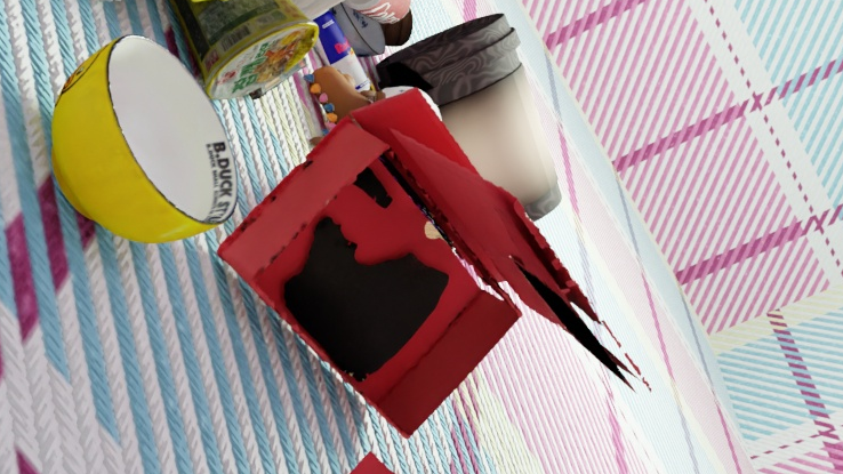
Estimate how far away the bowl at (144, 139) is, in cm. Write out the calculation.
Edges: (139, 35), (139, 243)
Actual span ≈ 11.6 cm
Apparent span = 243 − 35 = 208 px
Focal length ≈ 1050 px
Distance = focal length × actual span ÷ apparent span = 1050 × 11.6 ÷ 208 = 58.6 cm
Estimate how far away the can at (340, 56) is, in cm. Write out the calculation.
Edges: (319, 15), (363, 91)
Actual span ≈ 9.1 cm
Apparent span = √((363 − 319)² + (91 − 15)²) = 88 px
Distance = focal length × actual span ÷ apparent span = 1050 × 9.1 ÷ 88 = 108.6 cm
